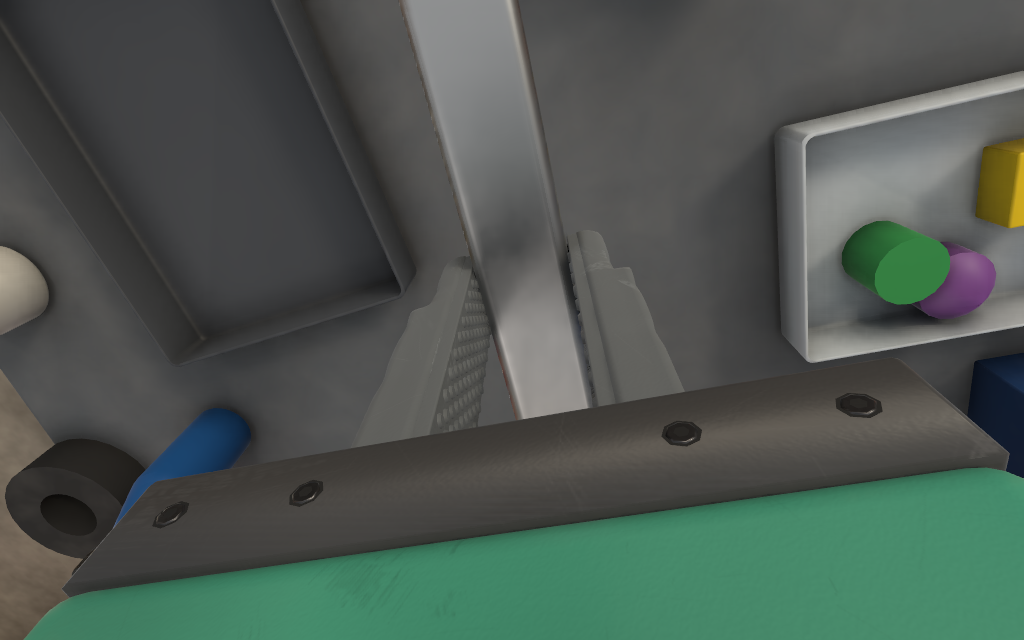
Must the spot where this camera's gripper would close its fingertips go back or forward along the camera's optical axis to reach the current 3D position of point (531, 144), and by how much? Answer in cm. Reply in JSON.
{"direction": "back", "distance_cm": 3.6}

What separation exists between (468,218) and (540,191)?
0.023 meters

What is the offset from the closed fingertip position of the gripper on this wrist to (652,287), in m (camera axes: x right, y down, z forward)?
(0.115, -0.013, 0.280)

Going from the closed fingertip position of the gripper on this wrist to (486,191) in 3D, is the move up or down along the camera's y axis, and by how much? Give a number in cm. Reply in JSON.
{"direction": "up", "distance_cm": 2.2}

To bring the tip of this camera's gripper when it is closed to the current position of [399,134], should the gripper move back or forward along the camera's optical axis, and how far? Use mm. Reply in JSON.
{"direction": "forward", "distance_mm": 235}

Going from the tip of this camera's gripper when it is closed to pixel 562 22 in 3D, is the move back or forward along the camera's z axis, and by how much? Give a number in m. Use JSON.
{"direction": "forward", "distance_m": 0.198}

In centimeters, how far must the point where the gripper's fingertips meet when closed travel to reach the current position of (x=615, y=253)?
28.3

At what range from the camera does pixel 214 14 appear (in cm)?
38.7

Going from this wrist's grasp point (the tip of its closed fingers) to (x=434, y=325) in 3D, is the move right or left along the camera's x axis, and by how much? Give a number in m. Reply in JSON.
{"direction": "left", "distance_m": 0.025}

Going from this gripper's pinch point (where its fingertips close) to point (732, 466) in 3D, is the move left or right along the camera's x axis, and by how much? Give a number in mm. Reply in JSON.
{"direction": "right", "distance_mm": 19}

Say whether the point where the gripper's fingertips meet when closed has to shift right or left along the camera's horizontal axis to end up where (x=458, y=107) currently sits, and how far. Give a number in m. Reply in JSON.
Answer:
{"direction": "left", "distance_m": 0.020}

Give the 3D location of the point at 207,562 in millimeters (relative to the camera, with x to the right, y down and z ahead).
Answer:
(-37, 30, 66)

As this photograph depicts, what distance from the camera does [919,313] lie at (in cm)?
45.6

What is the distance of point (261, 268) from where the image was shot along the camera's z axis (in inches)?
18.46

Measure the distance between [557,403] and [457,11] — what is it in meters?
0.122

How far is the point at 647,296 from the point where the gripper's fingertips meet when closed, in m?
0.305

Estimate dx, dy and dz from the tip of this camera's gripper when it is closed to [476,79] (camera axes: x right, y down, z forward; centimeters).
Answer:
(-1.5, -4.9, -4.2)

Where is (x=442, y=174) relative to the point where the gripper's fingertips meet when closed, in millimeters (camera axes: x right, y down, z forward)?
(-61, -101, 247)

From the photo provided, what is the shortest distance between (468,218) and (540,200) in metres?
0.022

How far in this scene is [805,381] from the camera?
70 mm
